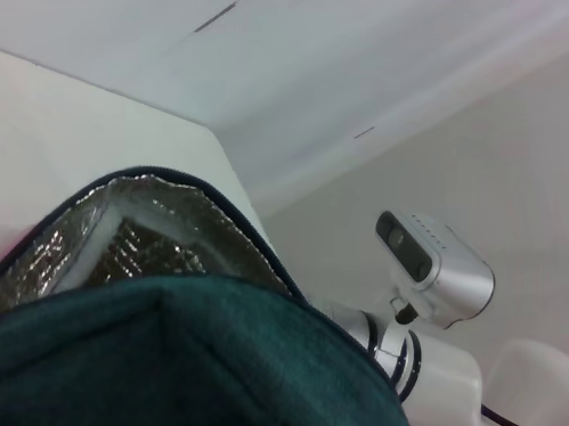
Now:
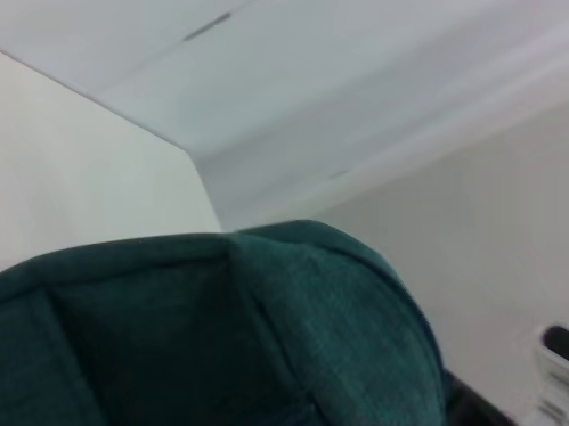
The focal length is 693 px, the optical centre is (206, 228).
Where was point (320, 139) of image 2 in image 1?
[338, 103]
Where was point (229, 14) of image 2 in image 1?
[234, 4]
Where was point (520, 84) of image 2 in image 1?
[535, 32]
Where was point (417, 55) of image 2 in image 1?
[422, 17]
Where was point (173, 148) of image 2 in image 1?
[196, 126]
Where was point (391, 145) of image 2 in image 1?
[411, 101]
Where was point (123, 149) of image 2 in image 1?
[148, 133]
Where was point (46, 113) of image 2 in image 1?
[75, 109]
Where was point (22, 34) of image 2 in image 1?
[48, 43]
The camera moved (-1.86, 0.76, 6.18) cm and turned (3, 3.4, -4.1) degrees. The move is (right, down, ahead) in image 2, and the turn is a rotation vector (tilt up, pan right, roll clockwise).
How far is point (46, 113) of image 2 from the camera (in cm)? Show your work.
In image 1: (75, 109)
Lens distortion: small
Corrected for the turn = (75, 109) rotated by (-3, -3.4, 4.1) degrees = (41, 134)
Shift in y = 134 - 113 = 21 px
Pixels from centre = 134 - 228 = -94 px
Depth = (focal length · move down - pixels from centre · move ahead) / shift = (693 · 0.76 - (-94) · 6.18) / 21 = (526.68 - (-580.92)) / 21 = 1107.6 / 21 = 52.7 cm
